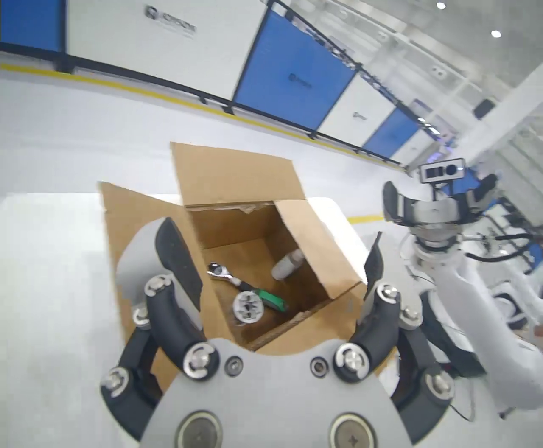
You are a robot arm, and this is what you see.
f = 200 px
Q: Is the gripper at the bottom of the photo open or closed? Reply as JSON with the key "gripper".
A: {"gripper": "open"}
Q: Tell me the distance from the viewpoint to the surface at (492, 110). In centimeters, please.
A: About 409.5 centimeters.
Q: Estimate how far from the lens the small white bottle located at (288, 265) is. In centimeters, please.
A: About 46.0 centimeters.
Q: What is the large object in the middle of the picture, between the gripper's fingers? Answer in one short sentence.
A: It is an open cardboard box.
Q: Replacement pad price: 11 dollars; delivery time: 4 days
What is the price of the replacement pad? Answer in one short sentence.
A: The replacement pad costs 11 dollars.
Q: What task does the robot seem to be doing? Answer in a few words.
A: Picking items from a box
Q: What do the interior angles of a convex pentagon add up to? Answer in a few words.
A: 540 degrees
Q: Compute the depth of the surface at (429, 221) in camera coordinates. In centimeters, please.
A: About 29.0 centimeters.
